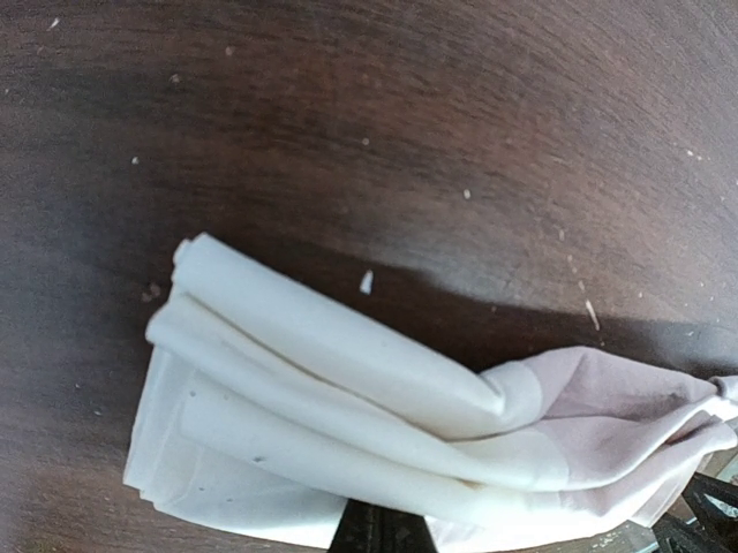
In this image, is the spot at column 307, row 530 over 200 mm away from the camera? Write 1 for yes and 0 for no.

0

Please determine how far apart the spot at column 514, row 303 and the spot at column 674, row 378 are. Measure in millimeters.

81 mm

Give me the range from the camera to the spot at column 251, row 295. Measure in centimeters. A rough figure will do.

6 cm

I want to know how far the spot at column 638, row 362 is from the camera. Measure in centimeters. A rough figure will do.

10 cm

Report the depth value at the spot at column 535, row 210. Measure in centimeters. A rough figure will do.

7 cm

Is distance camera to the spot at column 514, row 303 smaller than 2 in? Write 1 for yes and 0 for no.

0

